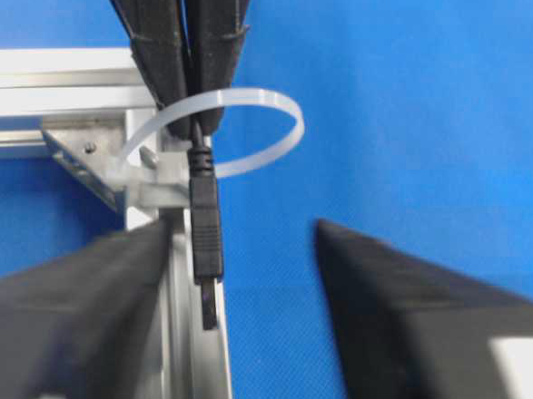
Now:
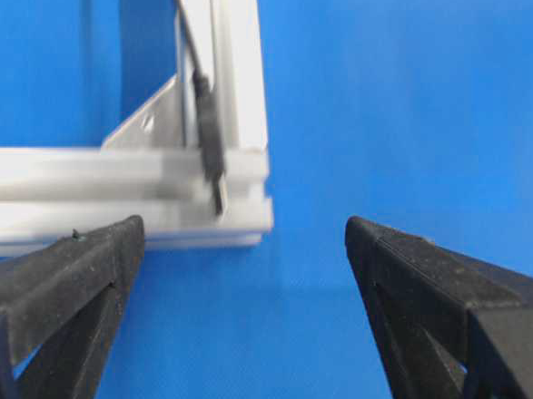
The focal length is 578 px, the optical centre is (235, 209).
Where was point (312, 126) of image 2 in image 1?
out of view
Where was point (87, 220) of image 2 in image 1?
out of view
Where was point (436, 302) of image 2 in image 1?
on the gripper
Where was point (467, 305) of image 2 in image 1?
on the gripper
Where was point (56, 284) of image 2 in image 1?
on the gripper
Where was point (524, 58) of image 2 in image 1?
out of view
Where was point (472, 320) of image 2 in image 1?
on the gripper
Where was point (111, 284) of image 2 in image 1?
on the gripper
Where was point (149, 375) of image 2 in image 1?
out of view
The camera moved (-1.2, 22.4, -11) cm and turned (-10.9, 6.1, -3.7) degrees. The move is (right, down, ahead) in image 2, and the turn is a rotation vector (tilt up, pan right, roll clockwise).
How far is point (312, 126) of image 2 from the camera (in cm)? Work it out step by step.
In image 1: out of view, so can't triangulate
Depth by eye ≈ 23.7 cm
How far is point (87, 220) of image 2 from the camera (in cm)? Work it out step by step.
In image 1: out of view, so can't triangulate
Depth by eye ≈ 18.1 cm
